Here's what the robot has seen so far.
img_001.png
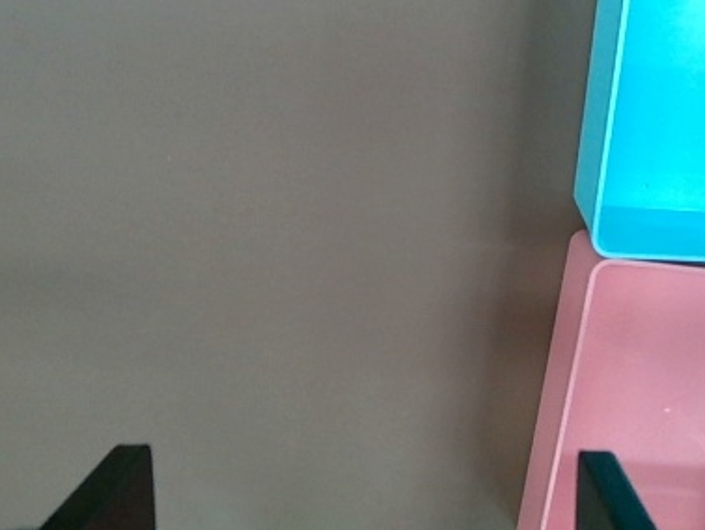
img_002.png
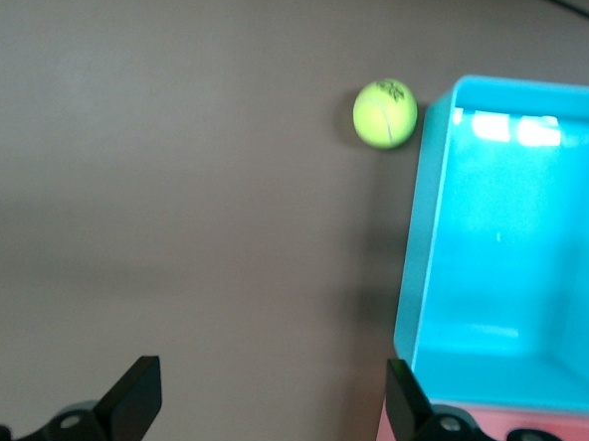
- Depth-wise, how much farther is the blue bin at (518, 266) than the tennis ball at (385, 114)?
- 8.9cm
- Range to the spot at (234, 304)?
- 48.1cm
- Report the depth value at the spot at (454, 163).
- 45.5cm
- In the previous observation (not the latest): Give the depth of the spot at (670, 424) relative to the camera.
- 63.1cm
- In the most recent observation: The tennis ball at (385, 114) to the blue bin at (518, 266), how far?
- 26.8cm
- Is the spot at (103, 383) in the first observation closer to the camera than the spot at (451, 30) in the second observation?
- No
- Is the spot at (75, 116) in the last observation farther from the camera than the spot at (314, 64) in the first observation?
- No
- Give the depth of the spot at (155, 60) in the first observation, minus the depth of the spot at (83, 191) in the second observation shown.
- 10.3cm
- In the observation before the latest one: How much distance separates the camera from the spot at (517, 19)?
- 52.8cm
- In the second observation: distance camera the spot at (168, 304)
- 48.0cm
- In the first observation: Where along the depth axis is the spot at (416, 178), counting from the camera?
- 57.5cm
